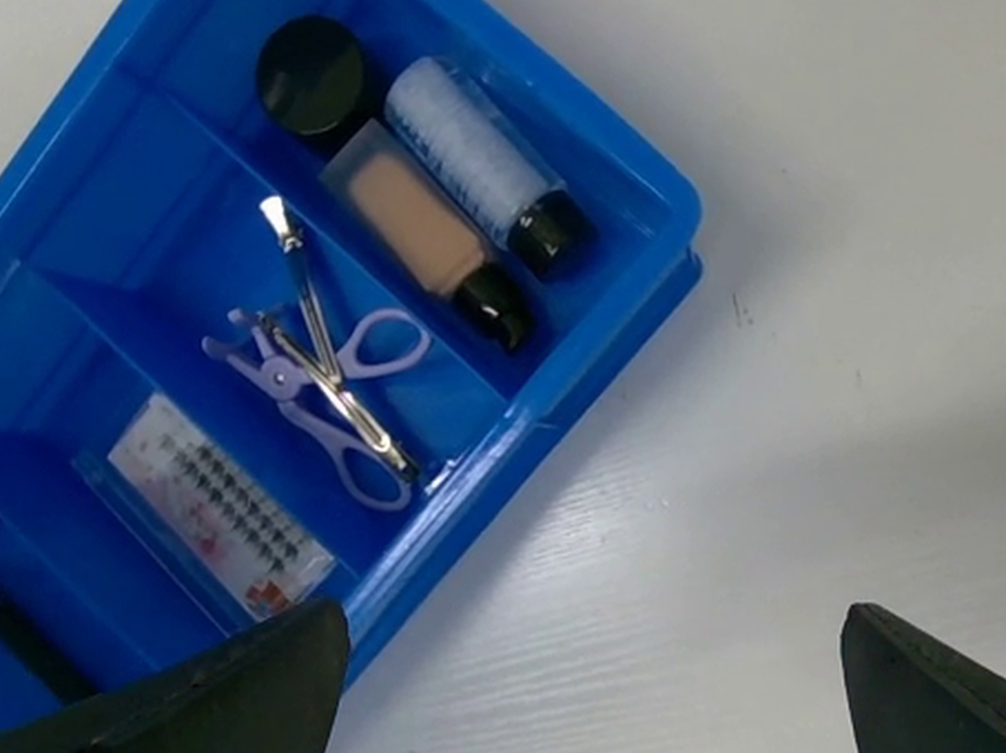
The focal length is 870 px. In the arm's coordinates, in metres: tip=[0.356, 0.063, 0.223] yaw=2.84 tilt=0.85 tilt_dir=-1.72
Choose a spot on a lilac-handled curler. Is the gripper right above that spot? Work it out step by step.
Lilac-handled curler: at (282, 379)
Spot straight below the gripper: (700, 540)
Error right in the image ≈ -0.166 m
Error up in the image ≈ 0.063 m
Image right, in the arm's axes = (cos(yaw), sin(yaw)) = (cos(2.84), sin(2.84)) = (-0.955, 0.297)
Image up, in the arm's axes = (-sin(yaw), cos(yaw)) = (-0.297, -0.955)
Move = error right × image right + error up × image up = -0.166 × (-0.955, 0.297) + 0.063 × (-0.297, -0.955) = (0.140, -0.109) m
Target = tip + move = (0.356, 0.063) + (0.140, -0.109) = (0.496, -0.046) m
Length of the move = √(0.140² + (-0.109)²) = 0.177 m
Lined up (within 0.02 m)? 0.177 ≥ 0.02, so no
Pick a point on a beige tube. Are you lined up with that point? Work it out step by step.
Beige tube: at (417, 227)
Spot straight below the gripper: (700, 540)
Error right in the image ≈ -0.104 m
Error up in the image ≈ 0.118 m
Image right, in the arm's axes = (cos(yaw), sin(yaw)) = (cos(2.84), sin(2.84)) = (-0.955, 0.297)
Image up, in the arm's axes = (-sin(yaw), cos(yaw)) = (-0.297, -0.955)
Move = error right × image right + error up × image up = -0.104 × (-0.955, 0.297) + 0.118 × (-0.297, -0.955) = (0.064, -0.144) m
Target = tip + move = (0.356, 0.063) + (0.064, -0.144) = (0.420, -0.081) m
Length of the move = √(0.064² + (-0.144)²) = 0.158 m
Lined up (within 0.02 m)? 0.158 ≥ 0.02, so no
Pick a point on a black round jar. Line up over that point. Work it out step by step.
Black round jar: at (311, 78)
Spot straight below the gripper: (700, 540)
Error right in the image ≈ -0.145 m
Error up in the image ≈ 0.176 m
Image right, in the arm's axes = (cos(yaw), sin(yaw)) = (cos(2.84), sin(2.84)) = (-0.955, 0.297)
Image up, in the arm's axes = (-sin(yaw), cos(yaw)) = (-0.297, -0.955)
Move = error right × image right + error up × image up = -0.145 × (-0.955, 0.297) + 0.176 × (-0.297, -0.955) = (0.086, -0.211) m
Target = tip + move = (0.356, 0.063) + (0.086, -0.211) = (0.442, -0.148) m
Length of the move = √(0.086² + (-0.211)²) = 0.228 m
Lined up already (within 0.02 m)? 0.228 ≥ 0.02, so no
